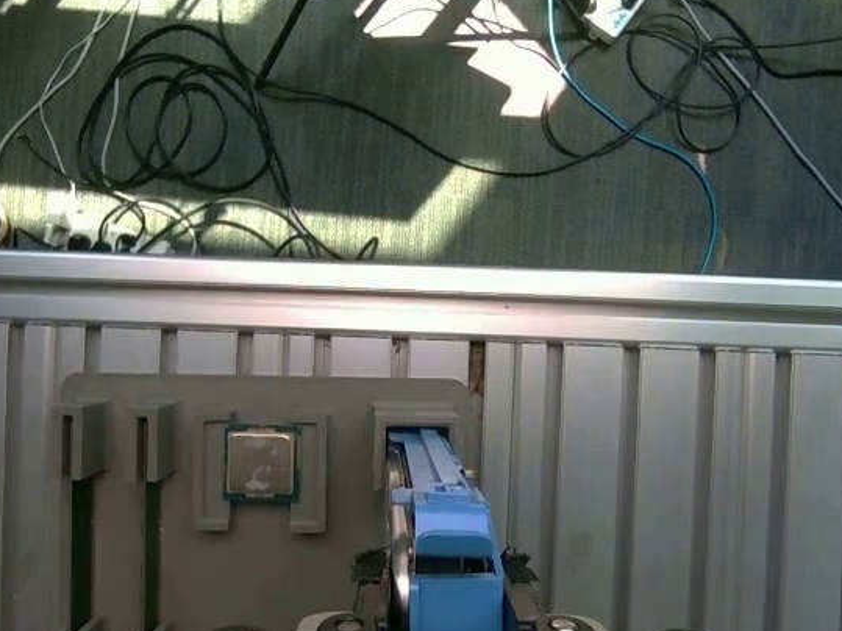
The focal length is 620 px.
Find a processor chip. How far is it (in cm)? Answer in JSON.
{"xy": [260, 453], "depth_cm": 29.7}
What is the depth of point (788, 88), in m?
1.146
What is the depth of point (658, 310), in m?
0.318
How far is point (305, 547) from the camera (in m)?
0.308
